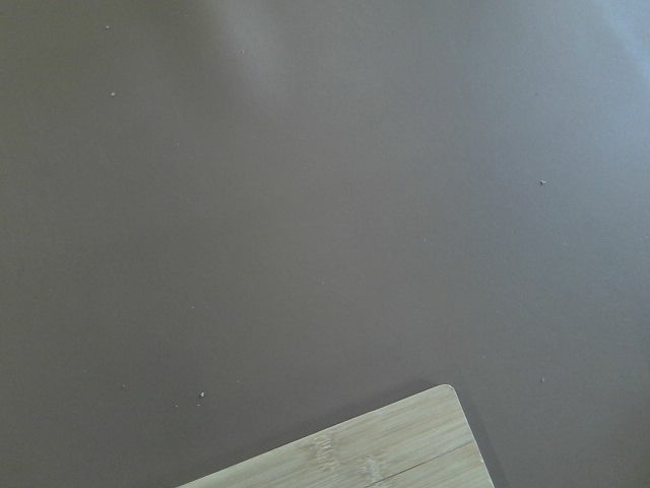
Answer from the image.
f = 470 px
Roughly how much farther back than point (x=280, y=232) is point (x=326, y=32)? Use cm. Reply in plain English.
The offset in depth of point (x=326, y=32) relative to point (x=280, y=232) is 5.7 cm.
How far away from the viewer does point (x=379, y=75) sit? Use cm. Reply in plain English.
In camera coordinates, point (x=379, y=75) has a depth of 36.3 cm.
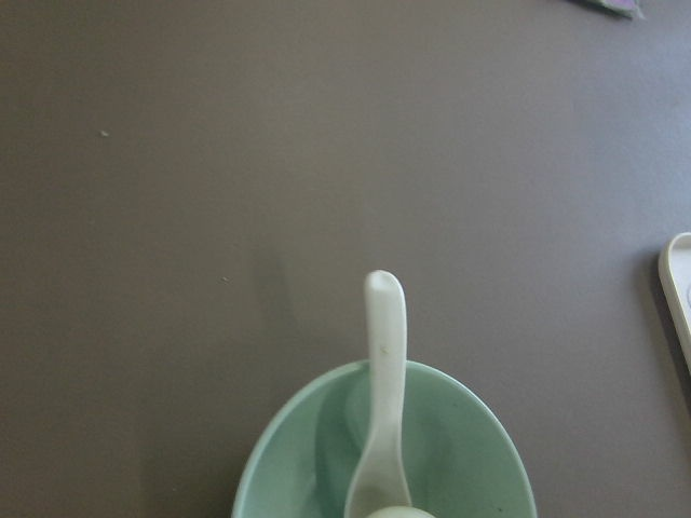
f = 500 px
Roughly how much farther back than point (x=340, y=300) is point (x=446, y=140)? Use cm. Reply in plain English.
The offset in depth of point (x=446, y=140) relative to point (x=340, y=300) is 6.5 cm.
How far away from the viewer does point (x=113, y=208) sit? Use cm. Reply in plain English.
In camera coordinates, point (x=113, y=208) has a depth of 26.3 cm.
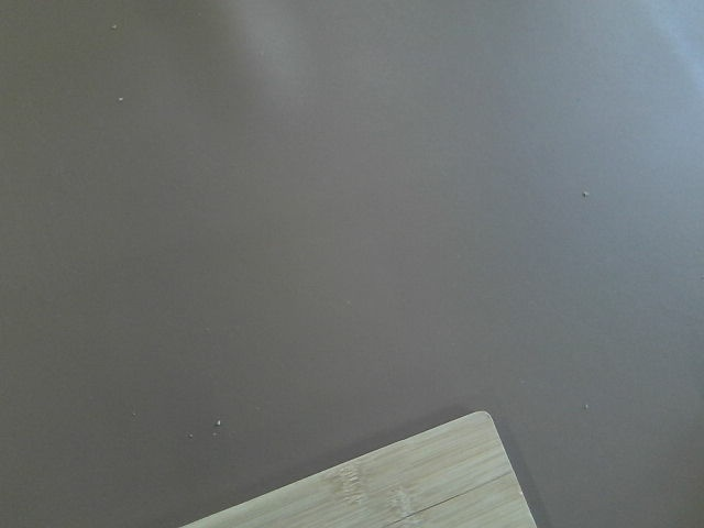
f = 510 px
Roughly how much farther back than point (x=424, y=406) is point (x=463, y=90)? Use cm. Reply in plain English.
The offset in depth of point (x=463, y=90) relative to point (x=424, y=406) is 7.4 cm.
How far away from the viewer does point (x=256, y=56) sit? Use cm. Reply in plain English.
In camera coordinates, point (x=256, y=56) has a depth of 35.3 cm.
